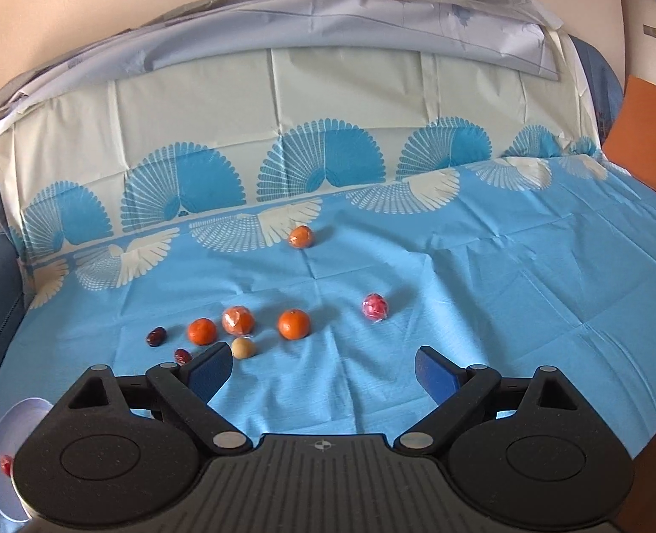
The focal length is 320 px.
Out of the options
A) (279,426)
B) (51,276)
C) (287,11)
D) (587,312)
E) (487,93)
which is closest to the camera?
(279,426)

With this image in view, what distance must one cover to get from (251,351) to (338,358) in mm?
101

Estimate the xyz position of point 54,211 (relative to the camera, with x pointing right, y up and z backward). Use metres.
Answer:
(-0.604, 0.127, -0.499)

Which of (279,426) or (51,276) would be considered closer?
(279,426)

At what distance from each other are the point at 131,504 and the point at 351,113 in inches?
25.99

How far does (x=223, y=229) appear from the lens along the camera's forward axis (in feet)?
1.919

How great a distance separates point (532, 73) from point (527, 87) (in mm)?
49

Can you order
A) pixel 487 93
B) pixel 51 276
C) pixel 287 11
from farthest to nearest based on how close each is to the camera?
pixel 487 93, pixel 51 276, pixel 287 11

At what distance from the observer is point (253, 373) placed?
13.31 inches

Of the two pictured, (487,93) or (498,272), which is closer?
(498,272)

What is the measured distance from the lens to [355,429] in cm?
27.0

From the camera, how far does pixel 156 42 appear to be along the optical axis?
16.47 inches

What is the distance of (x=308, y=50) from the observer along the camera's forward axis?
0.517 m

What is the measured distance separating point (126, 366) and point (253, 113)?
492 mm

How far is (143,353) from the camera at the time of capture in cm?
37.1

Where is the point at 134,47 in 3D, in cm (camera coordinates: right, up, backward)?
(-36.2, 41.7, -40.8)

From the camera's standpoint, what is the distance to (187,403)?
69 mm

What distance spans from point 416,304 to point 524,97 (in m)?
0.685

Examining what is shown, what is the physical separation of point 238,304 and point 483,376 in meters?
0.381

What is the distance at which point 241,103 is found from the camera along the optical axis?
1.767ft

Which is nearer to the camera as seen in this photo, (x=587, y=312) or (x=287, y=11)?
(x=587, y=312)

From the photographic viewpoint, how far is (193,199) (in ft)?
1.943

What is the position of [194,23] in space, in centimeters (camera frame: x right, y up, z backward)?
(-25.2, 46.4, -43.2)
